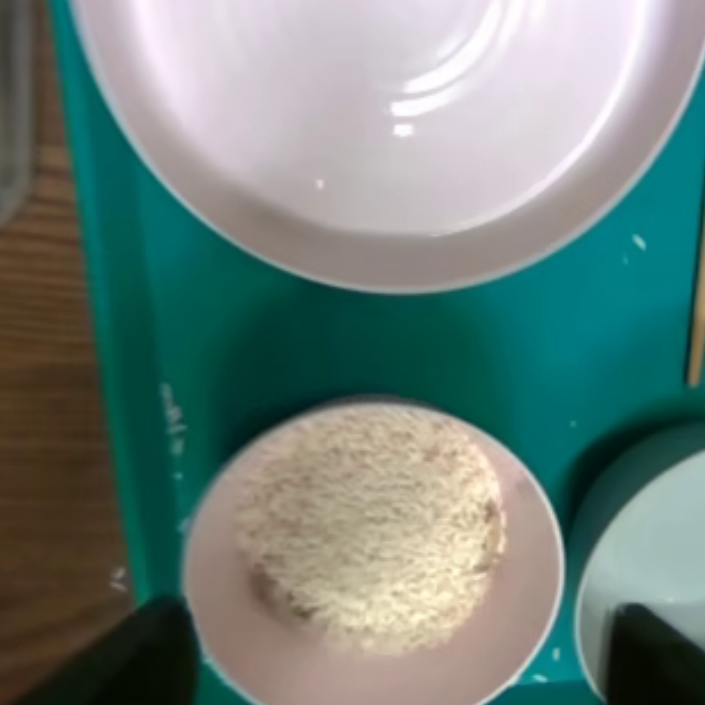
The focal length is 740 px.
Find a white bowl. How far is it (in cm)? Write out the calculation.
Location: (396, 117)
Edges: (121, 126), (674, 126)
Span in pixels = 674 - 121 = 553 px
Physical span ≈ 16.8 cm
Distance from the camera = focal length · physical span / span in pixels = 740 · 16.8 / 553 = 22.5 cm
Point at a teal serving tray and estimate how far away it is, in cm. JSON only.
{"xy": [540, 351], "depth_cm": 26.6}
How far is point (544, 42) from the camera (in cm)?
23.3
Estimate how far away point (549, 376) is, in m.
0.27
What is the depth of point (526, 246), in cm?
24.0
